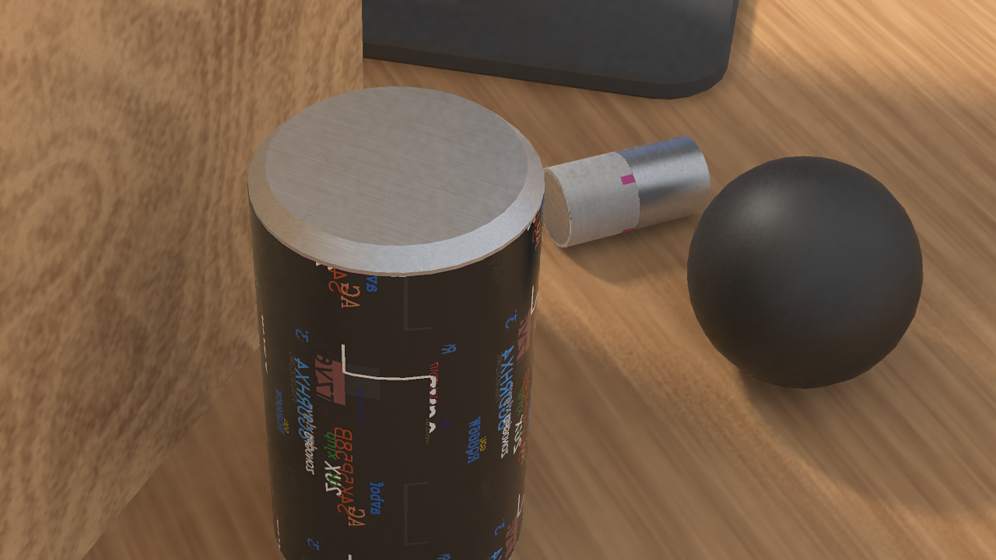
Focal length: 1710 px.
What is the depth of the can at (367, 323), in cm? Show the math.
Real size: about 6.3 cm
Endpoints: (258, 323), (535, 323)
Apparent size = 535 - 258 = 277 px
Depth = focal length * real size / apparent size = 1710 * 6.3 / 277 = 38.9 cm
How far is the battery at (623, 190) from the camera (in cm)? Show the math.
Real size: about 2.5 cm
Endpoints: (614, 152), (634, 229)
Apparent size = sqrt((634 - 614)^2 + (229 - 152)^2) = 80 px
Depth = focal length * real size / apparent size = 1710 * 2.5 / 80 = 53.4 cm
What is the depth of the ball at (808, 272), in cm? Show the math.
Real size: about 6.5 cm
Endpoints: (687, 272), (922, 272)
Apparent size = 922 - 687 = 235 px
Depth = focal length * real size / apparent size = 1710 * 6.5 / 235 = 47.3 cm
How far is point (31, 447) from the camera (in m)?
0.405
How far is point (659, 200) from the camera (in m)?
0.541
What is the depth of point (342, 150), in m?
0.380
